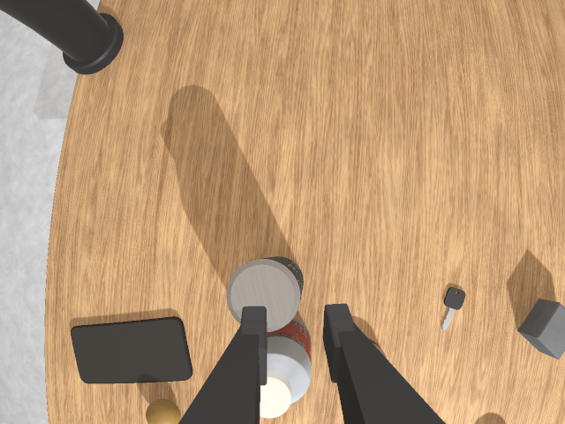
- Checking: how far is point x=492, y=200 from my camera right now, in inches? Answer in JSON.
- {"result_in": 15.0}
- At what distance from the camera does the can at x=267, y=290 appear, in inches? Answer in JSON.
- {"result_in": 10.2}
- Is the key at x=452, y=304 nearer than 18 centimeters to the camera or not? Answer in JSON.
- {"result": false}
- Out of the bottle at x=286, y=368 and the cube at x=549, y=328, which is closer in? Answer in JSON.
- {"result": "bottle"}
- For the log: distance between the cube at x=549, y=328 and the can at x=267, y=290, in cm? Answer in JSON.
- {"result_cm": 30.8}
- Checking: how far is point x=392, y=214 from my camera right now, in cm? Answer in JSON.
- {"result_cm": 38.9}
